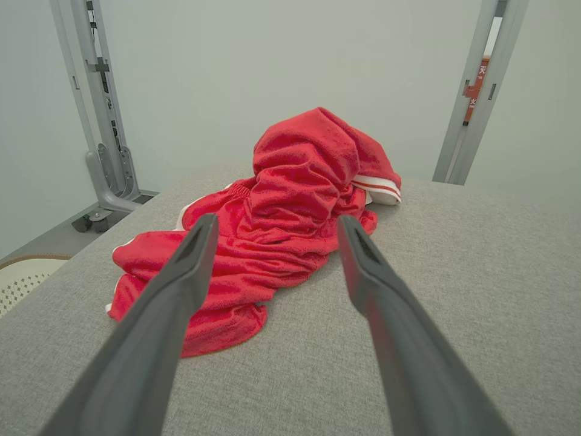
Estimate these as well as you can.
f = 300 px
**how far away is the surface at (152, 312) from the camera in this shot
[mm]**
About 67 mm from the camera.

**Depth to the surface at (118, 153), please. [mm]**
The surface at (118, 153) sits about 967 mm away.

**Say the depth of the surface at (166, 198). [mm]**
That's 426 mm.

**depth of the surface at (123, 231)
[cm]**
Roughly 35.5 cm.

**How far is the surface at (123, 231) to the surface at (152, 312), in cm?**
About 33.8 cm apart.

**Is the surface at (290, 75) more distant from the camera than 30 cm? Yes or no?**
yes

